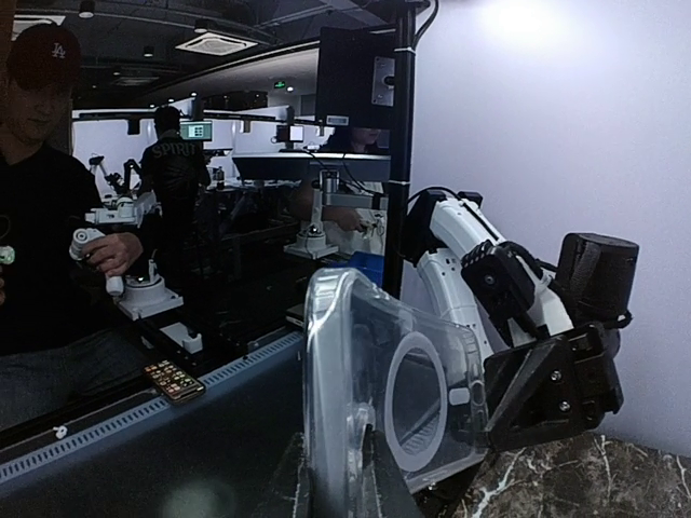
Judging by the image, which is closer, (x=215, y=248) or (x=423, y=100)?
(x=423, y=100)

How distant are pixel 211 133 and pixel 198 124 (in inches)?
6.55

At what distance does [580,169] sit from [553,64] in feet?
0.590

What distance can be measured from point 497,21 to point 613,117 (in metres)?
0.254

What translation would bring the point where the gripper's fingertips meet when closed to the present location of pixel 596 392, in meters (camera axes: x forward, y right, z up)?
(0.091, 0.166, -0.032)

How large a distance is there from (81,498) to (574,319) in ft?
1.969

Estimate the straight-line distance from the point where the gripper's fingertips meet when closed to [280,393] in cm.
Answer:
57.0

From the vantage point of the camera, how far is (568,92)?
47.2cm

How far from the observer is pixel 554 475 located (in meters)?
0.419

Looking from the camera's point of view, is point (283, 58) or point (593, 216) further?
point (283, 58)

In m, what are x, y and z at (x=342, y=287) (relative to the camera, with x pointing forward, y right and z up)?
(0.085, 0.002, -0.006)

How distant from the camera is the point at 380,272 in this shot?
2.965 ft

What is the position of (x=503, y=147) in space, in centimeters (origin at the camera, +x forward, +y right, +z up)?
(56.2, 28.5, 19.0)

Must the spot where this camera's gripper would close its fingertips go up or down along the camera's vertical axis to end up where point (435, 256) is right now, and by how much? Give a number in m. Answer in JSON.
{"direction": "up", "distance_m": 0.057}

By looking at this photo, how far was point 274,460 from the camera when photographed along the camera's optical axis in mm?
470

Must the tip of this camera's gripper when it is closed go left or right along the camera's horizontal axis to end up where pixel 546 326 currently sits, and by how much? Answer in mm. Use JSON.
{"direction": "right", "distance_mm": 148}

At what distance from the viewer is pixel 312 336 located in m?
0.079

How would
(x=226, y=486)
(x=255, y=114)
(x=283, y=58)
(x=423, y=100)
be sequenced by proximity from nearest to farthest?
1. (x=226, y=486)
2. (x=423, y=100)
3. (x=255, y=114)
4. (x=283, y=58)

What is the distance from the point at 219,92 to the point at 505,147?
5846 mm

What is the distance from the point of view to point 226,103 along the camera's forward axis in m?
5.061

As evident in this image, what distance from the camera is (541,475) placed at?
1.388ft

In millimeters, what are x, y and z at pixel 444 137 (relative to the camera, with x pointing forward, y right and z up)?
(621, 196, 219)

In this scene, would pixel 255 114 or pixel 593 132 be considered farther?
pixel 255 114

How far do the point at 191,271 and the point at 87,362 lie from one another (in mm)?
2568

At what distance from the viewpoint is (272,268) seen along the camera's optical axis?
3705 millimetres

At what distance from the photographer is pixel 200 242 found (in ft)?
10.770

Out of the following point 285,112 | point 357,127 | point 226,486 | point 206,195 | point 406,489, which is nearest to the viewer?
point 406,489
